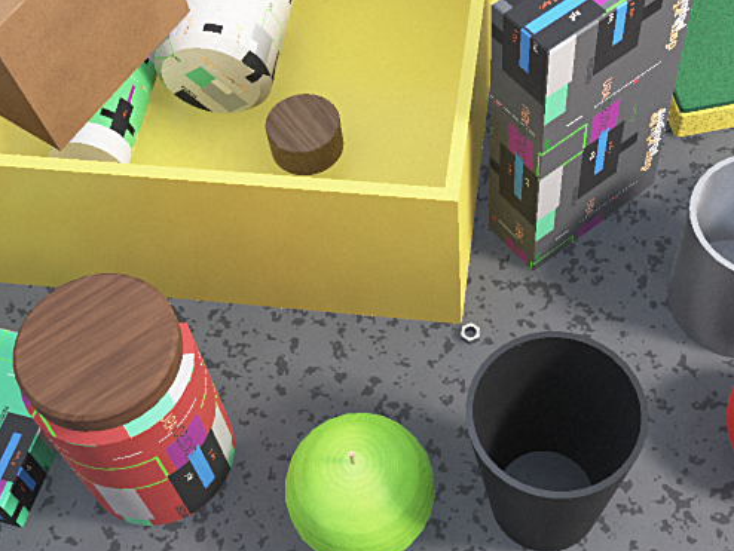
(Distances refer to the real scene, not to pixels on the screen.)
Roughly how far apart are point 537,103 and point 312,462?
196 millimetres

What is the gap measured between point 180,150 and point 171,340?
0.788ft

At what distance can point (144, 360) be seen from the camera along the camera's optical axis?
0.502m

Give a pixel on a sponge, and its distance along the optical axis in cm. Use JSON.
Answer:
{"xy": [724, 64], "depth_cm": 68.7}

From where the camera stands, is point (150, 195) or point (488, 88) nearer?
point (150, 195)

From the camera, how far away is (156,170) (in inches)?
22.31

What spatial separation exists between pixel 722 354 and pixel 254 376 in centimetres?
25.2

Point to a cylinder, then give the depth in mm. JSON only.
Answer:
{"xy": [305, 134], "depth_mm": 689}

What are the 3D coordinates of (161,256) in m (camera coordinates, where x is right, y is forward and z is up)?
(-0.110, 0.630, 0.010)

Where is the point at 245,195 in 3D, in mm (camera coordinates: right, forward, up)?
(-58, 566, 39)

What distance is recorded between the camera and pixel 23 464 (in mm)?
592

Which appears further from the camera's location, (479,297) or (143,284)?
(479,297)

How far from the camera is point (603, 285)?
2.135 feet

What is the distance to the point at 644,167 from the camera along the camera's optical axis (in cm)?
65.6

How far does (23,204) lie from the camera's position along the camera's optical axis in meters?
0.604

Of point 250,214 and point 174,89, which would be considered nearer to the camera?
point 250,214

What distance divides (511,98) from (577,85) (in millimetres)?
34

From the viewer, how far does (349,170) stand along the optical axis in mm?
702

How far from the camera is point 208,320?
660 millimetres
